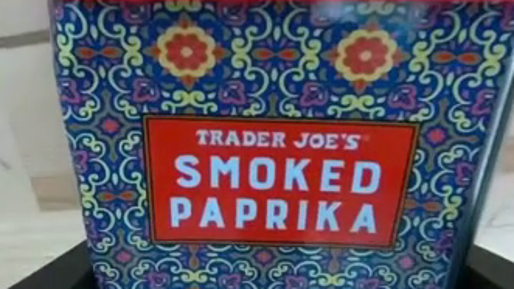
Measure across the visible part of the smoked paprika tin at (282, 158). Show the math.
True size ≈ 5.8 cm
Endpoints: (72, 152), (491, 165)
Apparent size = √((491 - 72)² + (165 - 152)²) = 419 px
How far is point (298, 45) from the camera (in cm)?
6.1
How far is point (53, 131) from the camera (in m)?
0.125
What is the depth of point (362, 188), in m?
0.072
